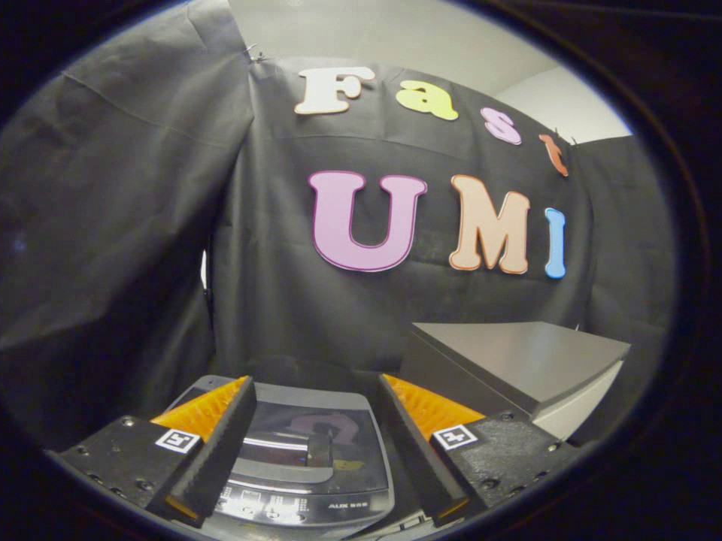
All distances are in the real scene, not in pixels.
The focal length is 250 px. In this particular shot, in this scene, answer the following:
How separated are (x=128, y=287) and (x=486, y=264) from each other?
0.750 meters

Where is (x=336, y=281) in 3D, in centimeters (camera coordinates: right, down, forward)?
(-5.5, 2.8, 56.0)

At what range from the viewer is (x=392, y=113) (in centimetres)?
56.5

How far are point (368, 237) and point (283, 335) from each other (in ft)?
1.085

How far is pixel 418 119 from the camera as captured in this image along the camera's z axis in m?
0.578

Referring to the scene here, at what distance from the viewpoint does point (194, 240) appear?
1.347 ft

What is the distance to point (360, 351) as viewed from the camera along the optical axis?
56.5cm

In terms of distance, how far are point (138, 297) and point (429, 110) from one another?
91.0cm

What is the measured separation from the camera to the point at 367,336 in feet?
1.860

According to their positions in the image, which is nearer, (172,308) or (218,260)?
(172,308)

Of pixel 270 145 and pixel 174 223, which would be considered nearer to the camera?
pixel 174 223

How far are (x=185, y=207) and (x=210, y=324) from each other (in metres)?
0.309

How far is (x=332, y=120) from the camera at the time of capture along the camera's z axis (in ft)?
1.752

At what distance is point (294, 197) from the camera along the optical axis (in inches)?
21.63

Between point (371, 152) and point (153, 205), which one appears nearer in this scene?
point (153, 205)

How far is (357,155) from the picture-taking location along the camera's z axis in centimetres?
55.1

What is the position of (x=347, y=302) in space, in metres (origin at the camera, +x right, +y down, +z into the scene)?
(-0.029, 0.084, 0.562)

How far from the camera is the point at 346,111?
538mm

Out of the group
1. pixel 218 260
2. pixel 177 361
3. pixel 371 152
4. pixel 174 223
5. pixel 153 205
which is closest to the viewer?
pixel 153 205

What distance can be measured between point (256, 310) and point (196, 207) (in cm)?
30.0

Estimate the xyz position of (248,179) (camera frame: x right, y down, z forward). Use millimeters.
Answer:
(-258, -255, 506)

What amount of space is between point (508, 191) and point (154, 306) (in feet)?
3.015

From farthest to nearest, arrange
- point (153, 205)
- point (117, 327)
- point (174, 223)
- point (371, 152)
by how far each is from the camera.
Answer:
point (371, 152) → point (174, 223) → point (153, 205) → point (117, 327)
